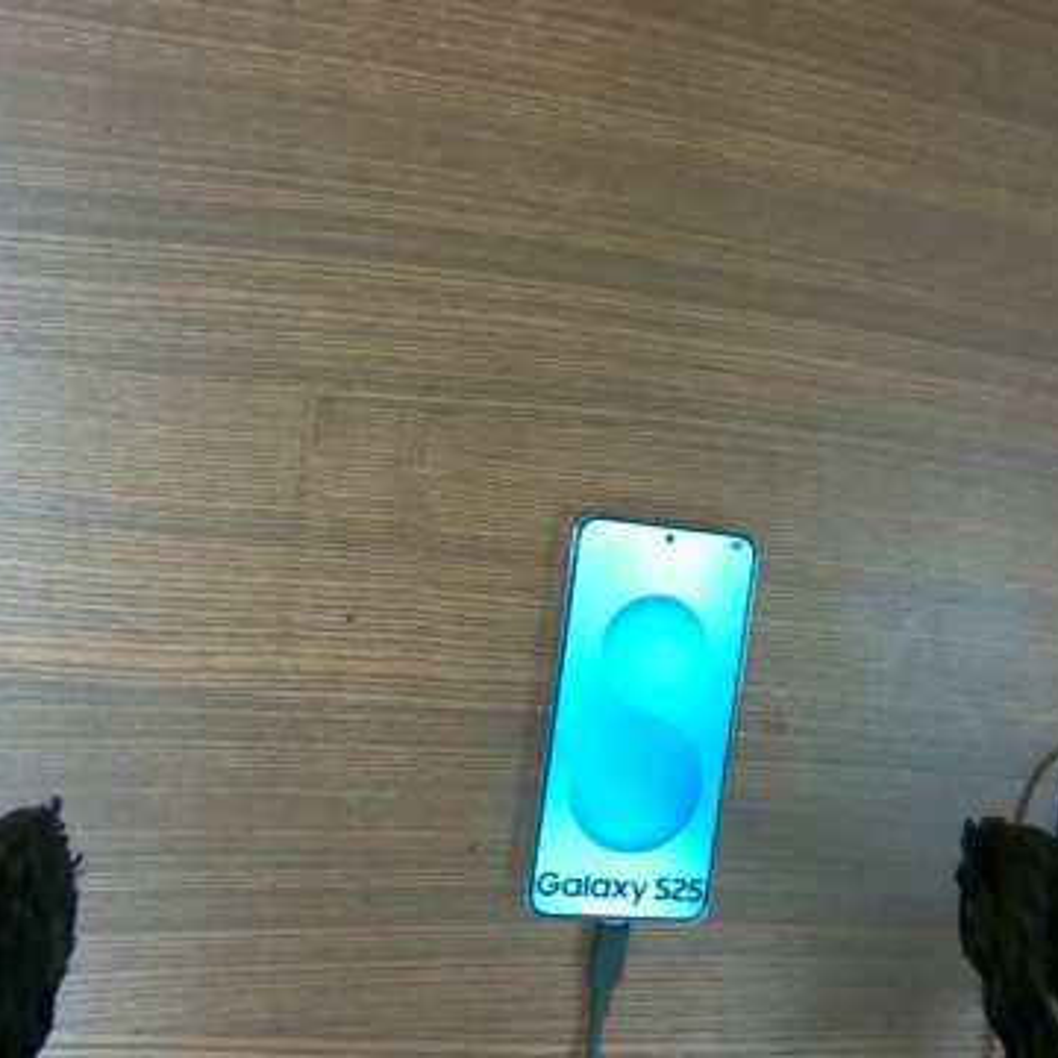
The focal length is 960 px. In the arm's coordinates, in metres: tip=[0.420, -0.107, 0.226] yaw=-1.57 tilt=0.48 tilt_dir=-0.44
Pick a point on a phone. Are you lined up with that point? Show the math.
Phone: at (662, 577)
Spot straight below the gripper: (378, 612)
Error right in the image ≈ 0.101 m
Error up in the image ≈ 0.012 m
Image right, in the arm's axes = (cos(yaw), sin(yaw)) = (cos(-1.57), sin(-1.57)) = (0.001, -1.000)
Image up, in the arm's axes = (-sin(yaw), cos(yaw)) = (1.000, 0.001)
Move = error right · image right + error up · image up = 0.101 · (0.001, -1.000) + 0.012 · (1.000, 0.001) = (0.012, -0.101) m
Target = tip + move = (0.420, -0.107) + (0.012, -0.101) = (0.432, -0.208) m
Distance to move = √(0.012² + (-0.101)²) = 0.102 m
Lined up (within 0.02 m)? 0.102 ≥ 0.02, so no
